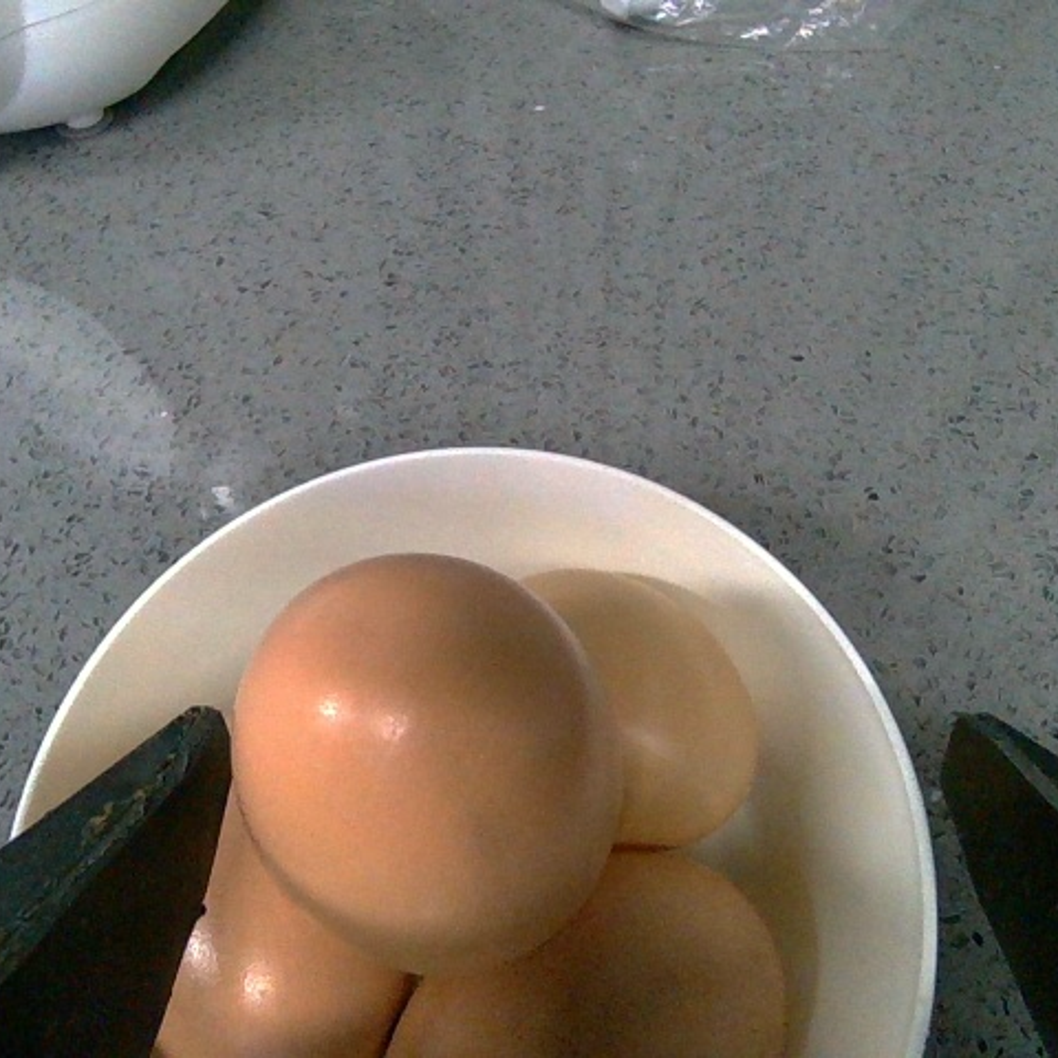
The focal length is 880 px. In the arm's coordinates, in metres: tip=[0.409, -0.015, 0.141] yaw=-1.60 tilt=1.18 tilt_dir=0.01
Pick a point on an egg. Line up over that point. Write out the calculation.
Egg: pixel (424, 750)
Spot straight below the gripper: (570, 737)
Gap right in the image ≈ -0.014 m
Gap up in the image ≈ -0.008 m
Image right, in the arm's axes = (cos(yaw), sin(yaw)) = (cos(-1.60), sin(-1.60)) = (-0.029, -1.000)
Image up, in the arm's axes = (-sin(yaw), cos(yaw)) = (1.000, -0.029)
Move = gap right × image right + gap up × image up = -0.014 × (-0.029, -1.000) + (-0.008) × (1.000, -0.029) = (-0.008, 0.014) m
Target = tip + move = (0.409, -0.015) + (-0.008, 0.014) = (0.401, -0.001) m
Distance to move = √((-0.008)² + 0.014²) = 0.016 m
Already lined up (within 0.02 m)? 0.016 < 0.02, so yes
